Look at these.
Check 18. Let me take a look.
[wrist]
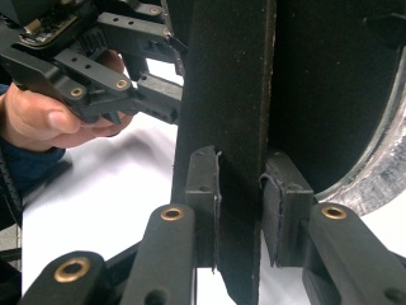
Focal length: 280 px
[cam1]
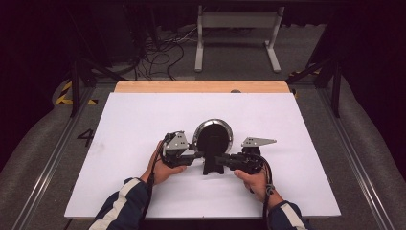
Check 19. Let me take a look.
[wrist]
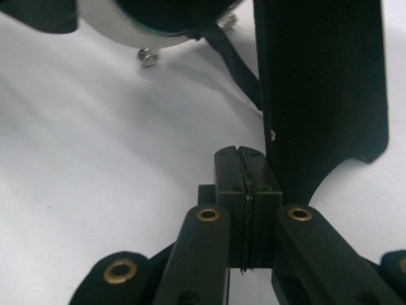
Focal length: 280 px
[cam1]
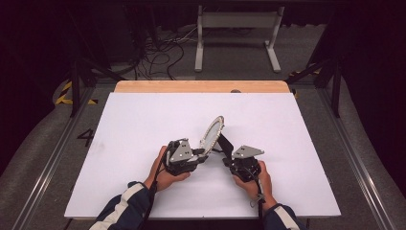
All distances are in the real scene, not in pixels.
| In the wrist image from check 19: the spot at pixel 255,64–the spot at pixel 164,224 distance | 10.6 cm. |
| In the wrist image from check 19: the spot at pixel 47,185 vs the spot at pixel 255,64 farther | The spot at pixel 255,64. |
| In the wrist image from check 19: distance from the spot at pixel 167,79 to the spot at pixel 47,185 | 8.1 cm. |
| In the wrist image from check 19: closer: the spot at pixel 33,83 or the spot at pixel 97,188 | The spot at pixel 97,188. |
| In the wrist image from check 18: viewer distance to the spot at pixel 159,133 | 26.4 cm. |
